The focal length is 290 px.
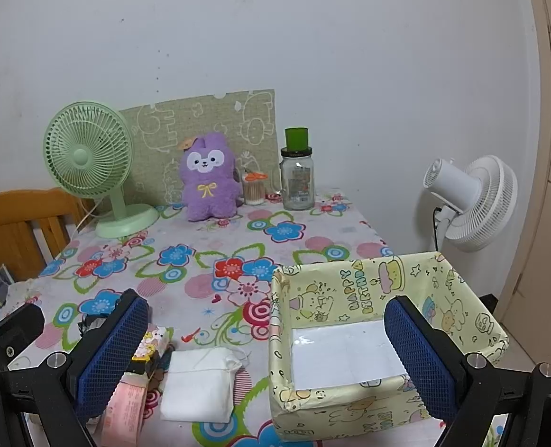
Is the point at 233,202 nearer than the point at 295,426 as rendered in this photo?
No

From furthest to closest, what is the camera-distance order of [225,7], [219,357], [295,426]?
1. [225,7]
2. [219,357]
3. [295,426]

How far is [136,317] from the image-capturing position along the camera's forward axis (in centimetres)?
9.7

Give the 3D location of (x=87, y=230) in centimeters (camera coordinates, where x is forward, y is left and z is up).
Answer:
(67.9, 51.3, -2.2)

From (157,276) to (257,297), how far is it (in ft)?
0.630

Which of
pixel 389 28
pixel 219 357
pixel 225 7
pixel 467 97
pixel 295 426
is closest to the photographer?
pixel 295 426

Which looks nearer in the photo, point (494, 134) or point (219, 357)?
point (219, 357)

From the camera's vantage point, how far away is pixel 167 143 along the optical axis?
73.8 centimetres

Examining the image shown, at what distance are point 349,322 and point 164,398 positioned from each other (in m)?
0.227

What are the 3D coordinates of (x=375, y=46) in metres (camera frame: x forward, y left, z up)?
(0.675, -0.286, 0.492)

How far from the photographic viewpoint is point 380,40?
667mm

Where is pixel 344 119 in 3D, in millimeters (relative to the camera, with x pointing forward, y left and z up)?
(757, -194, 288)

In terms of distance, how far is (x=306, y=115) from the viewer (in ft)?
2.447

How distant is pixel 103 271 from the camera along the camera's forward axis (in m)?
0.498

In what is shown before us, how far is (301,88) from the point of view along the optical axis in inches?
28.10

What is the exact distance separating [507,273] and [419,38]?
1164 mm

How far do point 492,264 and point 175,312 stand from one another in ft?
4.350

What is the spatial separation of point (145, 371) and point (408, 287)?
305 mm

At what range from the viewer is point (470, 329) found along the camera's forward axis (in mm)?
222

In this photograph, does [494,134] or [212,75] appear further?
[494,134]

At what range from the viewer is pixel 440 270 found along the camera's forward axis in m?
0.294

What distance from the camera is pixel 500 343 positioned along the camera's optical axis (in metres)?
0.171

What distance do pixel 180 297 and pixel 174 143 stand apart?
476 mm
